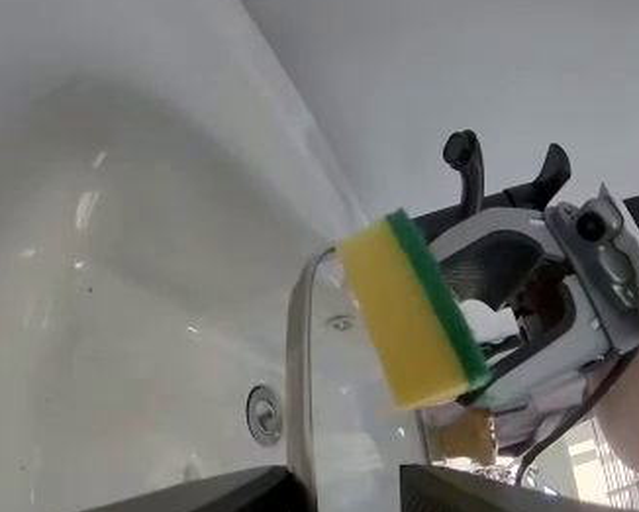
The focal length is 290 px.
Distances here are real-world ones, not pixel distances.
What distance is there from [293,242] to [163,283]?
0.294 ft

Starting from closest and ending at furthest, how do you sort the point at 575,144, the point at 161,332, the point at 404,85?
the point at 161,332 < the point at 404,85 < the point at 575,144

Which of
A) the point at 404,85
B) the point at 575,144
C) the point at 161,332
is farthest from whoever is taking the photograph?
the point at 575,144

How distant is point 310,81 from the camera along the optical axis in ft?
0.801

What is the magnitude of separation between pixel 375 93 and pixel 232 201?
18.0 centimetres

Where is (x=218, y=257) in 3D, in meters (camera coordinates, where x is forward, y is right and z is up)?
(0.185, -0.064, 0.000)

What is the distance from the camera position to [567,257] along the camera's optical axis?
0.499 feet

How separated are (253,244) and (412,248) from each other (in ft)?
0.363

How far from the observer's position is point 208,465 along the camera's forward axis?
19.0 cm

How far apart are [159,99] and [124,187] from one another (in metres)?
0.047

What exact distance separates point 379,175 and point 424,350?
0.265m

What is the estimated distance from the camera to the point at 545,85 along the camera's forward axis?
249 mm

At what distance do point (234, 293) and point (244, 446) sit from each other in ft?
0.467

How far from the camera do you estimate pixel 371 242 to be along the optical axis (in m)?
0.110

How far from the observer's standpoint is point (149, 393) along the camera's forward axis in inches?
6.84

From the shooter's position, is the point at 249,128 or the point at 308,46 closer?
the point at 249,128

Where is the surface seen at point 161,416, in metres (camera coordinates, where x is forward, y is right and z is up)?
(0.174, -0.113, -0.107)

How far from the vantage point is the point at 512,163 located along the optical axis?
12.79 inches

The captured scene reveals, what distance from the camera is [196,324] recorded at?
0.723ft

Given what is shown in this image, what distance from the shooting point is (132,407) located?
6.25 inches

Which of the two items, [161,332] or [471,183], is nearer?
[161,332]

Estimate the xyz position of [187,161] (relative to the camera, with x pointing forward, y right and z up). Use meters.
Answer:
(0.136, -0.062, 0.045)

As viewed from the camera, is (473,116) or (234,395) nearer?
(234,395)
